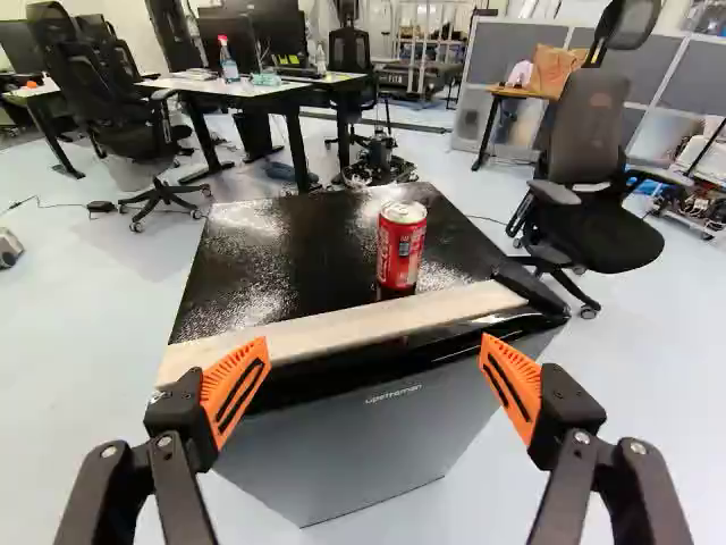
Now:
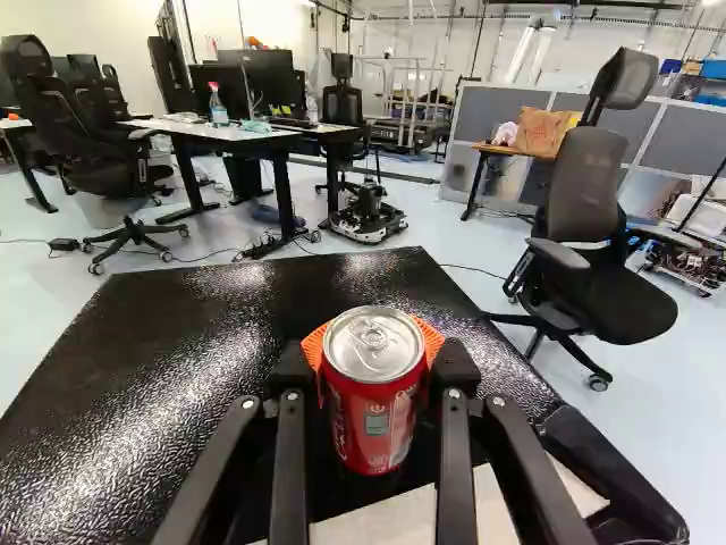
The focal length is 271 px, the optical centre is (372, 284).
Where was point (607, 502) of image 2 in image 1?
[526, 300]
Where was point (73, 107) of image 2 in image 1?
[99, 71]
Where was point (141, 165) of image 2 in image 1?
[165, 125]
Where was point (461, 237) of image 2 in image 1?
[471, 188]
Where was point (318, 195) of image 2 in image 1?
[327, 150]
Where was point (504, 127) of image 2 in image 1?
[518, 67]
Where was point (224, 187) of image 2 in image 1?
[235, 146]
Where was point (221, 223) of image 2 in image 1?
[239, 181]
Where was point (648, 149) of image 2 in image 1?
[666, 88]
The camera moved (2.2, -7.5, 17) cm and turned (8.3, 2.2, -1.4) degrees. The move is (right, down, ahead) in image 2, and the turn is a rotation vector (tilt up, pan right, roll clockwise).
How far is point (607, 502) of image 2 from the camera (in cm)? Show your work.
In image 1: (526, 300)
Lens distortion: too large to triangulate
Depth by eye ~ 18.1 cm
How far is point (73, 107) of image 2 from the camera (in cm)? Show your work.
In image 1: (99, 71)
Lens distortion: too large to triangulate
Depth by eye ~ 121.8 cm
